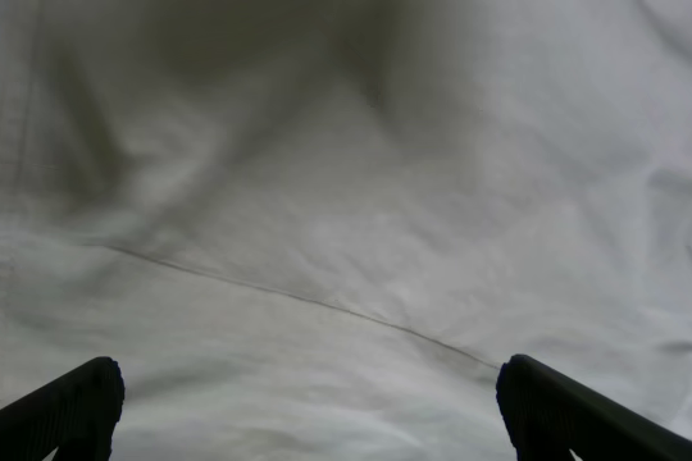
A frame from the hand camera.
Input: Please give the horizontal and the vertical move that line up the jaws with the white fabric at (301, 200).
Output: left: 0.1 inches; up: 0.6 inches
